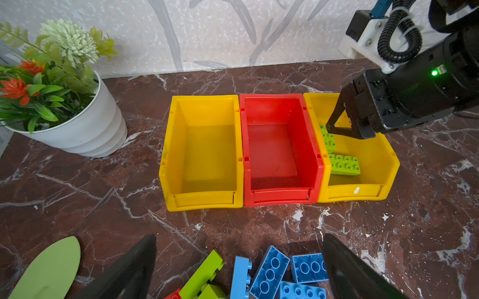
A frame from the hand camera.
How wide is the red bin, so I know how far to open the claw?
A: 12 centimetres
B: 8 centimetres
A
